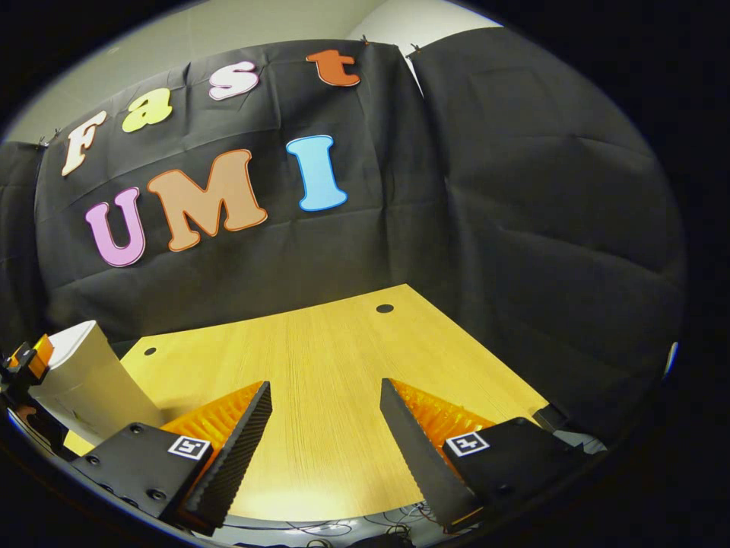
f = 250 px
the spot at (426, 273) vs the spot at (195, 329) closest: the spot at (195, 329)
larger camera distance the spot at (417, 226) or the spot at (179, 444): the spot at (417, 226)
camera proximity the spot at (456, 220) vs the spot at (366, 119): the spot at (366, 119)
depth to the spot at (142, 278): 631 mm
true distance the spot at (195, 329) to the spot at (366, 119): 1052 mm
